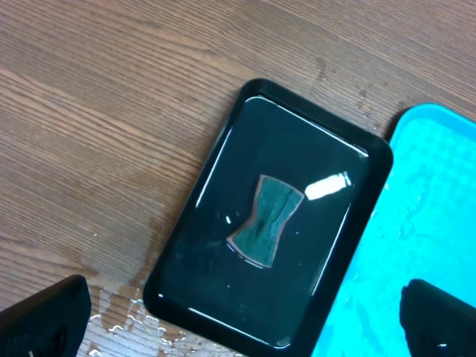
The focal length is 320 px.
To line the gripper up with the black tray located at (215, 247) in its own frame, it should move 1 in left and 6 in down.
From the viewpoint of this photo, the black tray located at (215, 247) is 14 in away.
